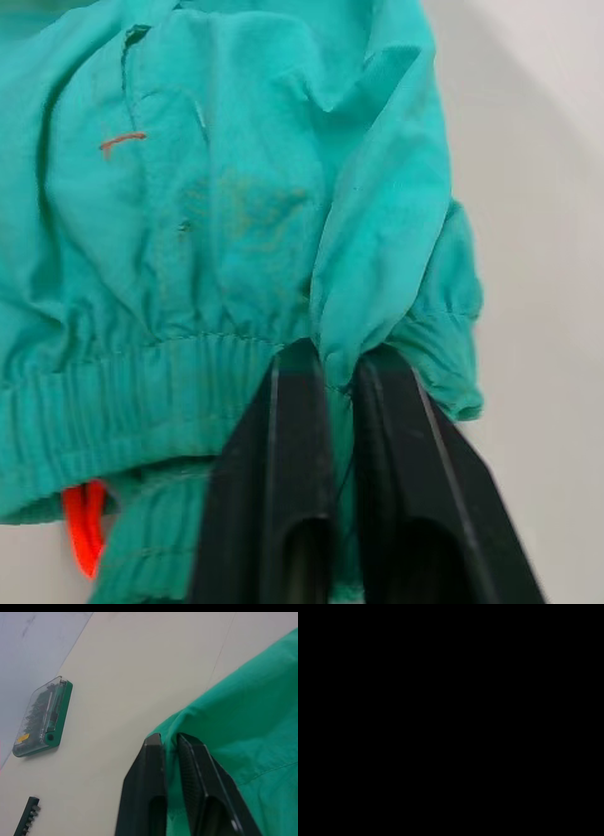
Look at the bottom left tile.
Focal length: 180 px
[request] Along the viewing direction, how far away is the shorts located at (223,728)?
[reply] 9.8 centimeters
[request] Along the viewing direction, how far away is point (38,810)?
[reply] 28.7 centimeters
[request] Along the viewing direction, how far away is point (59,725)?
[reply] 37.1 centimeters
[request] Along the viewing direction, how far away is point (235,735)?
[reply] 9.9 centimeters
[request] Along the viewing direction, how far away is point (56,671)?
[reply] 52.8 centimeters
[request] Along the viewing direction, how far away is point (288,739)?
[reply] 9.6 centimeters
